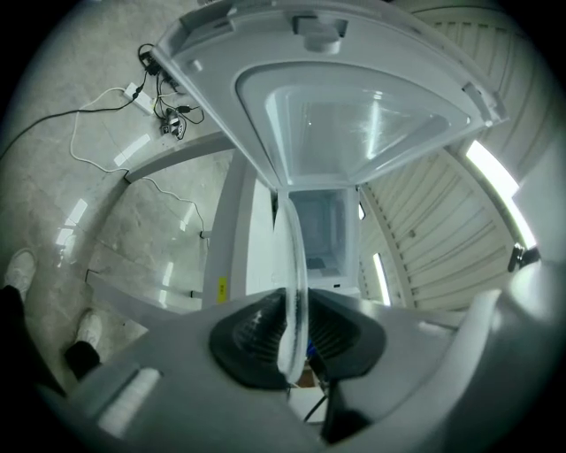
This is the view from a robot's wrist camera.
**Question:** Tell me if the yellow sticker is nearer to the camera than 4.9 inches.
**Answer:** nope

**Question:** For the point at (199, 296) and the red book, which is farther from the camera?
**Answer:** red book not found

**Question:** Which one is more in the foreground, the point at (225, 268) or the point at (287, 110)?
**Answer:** the point at (287, 110)

